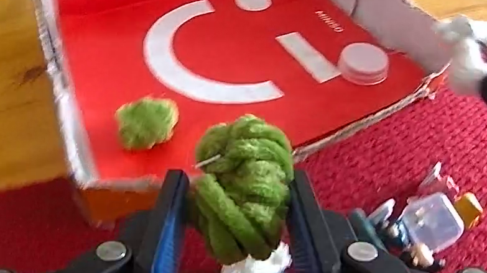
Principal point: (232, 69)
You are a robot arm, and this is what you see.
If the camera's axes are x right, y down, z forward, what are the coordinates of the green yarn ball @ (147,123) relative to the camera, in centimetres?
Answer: (-4.9, 2.4, 21.0)
